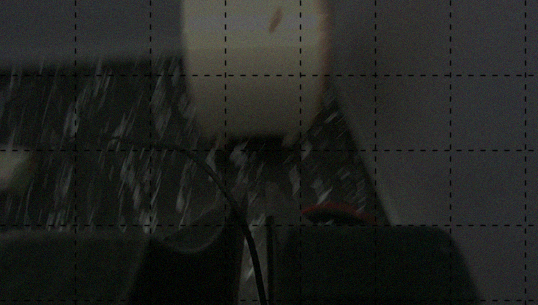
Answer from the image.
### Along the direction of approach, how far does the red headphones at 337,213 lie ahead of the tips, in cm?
around 12.3 cm

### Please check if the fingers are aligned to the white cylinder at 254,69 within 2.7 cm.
no

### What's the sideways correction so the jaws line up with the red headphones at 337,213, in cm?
right by 11.5 cm

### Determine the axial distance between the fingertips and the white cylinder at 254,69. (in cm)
around 20.5 cm

